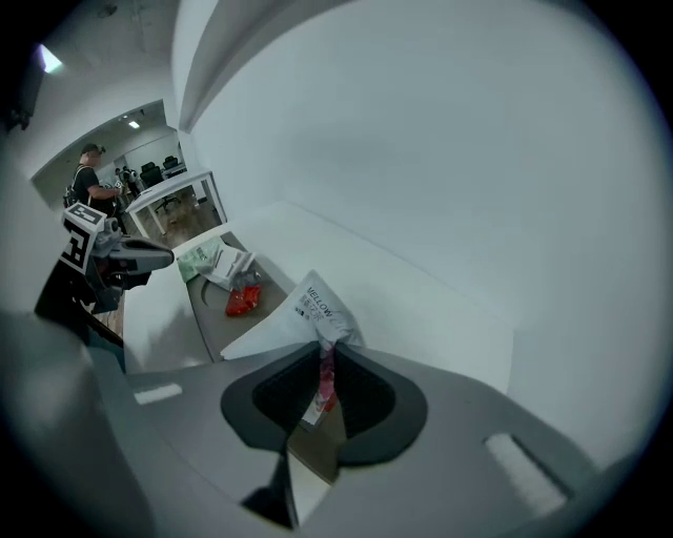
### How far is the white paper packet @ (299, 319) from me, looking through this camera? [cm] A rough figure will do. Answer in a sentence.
The estimated depth of the white paper packet @ (299, 319) from the camera is 12 centimetres.

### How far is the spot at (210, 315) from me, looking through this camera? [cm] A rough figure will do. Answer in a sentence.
The estimated depth of the spot at (210, 315) from the camera is 17 centimetres.

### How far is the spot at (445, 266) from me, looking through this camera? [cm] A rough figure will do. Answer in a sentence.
The estimated depth of the spot at (445, 266) from the camera is 28 centimetres.

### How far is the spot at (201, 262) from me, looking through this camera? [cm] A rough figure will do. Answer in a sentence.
The estimated depth of the spot at (201, 262) from the camera is 22 centimetres.

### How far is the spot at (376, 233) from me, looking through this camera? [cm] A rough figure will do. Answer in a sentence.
The estimated depth of the spot at (376, 233) from the camera is 37 centimetres.

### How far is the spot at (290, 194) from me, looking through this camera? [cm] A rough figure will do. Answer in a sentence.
The estimated depth of the spot at (290, 194) from the camera is 54 centimetres.

